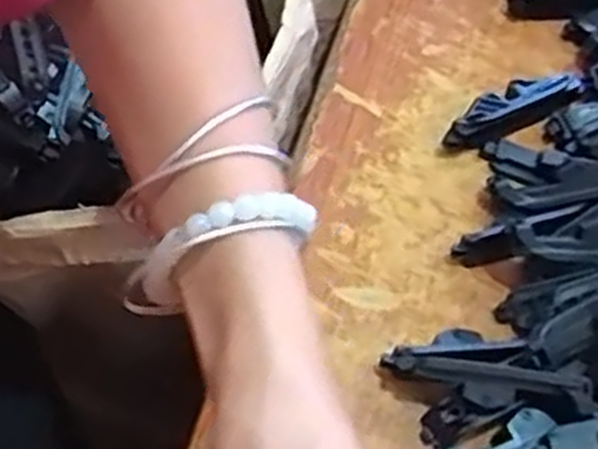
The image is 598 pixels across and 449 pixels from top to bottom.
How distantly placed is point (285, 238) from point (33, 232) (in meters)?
0.12

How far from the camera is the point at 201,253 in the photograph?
0.25 metres

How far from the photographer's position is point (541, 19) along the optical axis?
0.48 meters

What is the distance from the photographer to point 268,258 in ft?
0.83

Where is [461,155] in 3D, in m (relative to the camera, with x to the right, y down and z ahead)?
(0.077, -0.033, 0.438)

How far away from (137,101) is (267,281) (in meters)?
0.07

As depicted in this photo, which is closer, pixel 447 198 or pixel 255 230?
pixel 255 230

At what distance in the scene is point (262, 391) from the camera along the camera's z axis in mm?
225

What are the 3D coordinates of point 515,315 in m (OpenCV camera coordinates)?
(0.095, 0.040, 0.405)

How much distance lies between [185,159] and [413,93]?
0.21m

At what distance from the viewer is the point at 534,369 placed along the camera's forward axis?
1.191ft

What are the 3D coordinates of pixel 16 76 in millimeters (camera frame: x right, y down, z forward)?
(-183, -96, 562)

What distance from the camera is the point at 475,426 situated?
14.41 inches

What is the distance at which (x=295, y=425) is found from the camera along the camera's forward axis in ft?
0.73

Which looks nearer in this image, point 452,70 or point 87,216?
point 87,216

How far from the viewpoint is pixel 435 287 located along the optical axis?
1.338 ft

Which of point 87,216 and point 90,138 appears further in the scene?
point 90,138

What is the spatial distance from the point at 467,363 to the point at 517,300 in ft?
0.18

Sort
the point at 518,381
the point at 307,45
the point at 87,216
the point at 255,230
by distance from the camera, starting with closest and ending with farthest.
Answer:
the point at 255,230
the point at 87,216
the point at 518,381
the point at 307,45

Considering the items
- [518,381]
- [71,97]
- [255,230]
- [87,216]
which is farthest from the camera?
[71,97]

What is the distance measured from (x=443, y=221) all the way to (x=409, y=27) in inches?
4.33

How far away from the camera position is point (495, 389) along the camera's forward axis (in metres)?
0.36

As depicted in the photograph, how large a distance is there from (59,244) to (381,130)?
172 mm
